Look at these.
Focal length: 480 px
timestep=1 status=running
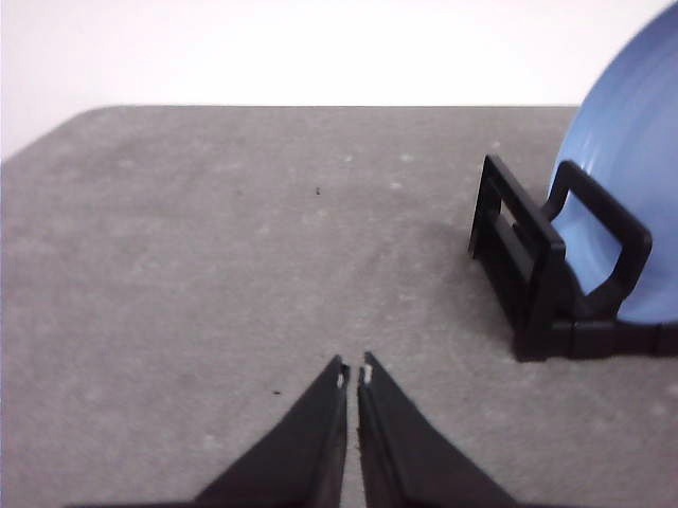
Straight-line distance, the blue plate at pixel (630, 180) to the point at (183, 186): 38.6 centimeters.
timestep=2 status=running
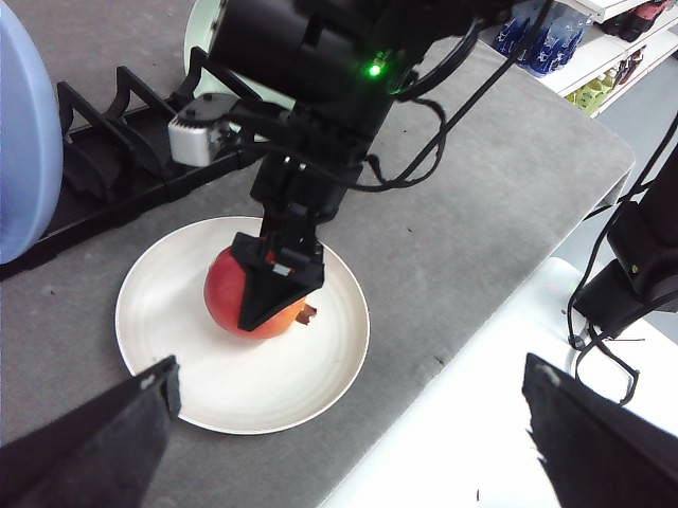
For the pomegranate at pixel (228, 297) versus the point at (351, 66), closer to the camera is the point at (351, 66).
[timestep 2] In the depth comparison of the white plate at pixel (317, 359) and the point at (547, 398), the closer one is the point at (547, 398).
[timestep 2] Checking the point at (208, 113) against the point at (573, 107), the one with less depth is the point at (208, 113).
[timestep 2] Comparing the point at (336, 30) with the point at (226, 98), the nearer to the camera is the point at (336, 30).
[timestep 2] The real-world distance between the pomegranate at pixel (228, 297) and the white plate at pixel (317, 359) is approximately 10.0 centimeters.
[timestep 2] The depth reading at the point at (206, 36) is 55.2 centimeters.
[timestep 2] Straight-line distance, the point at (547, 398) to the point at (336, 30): 20.9 centimeters.
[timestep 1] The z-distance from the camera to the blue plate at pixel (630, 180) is 33.0 centimeters.
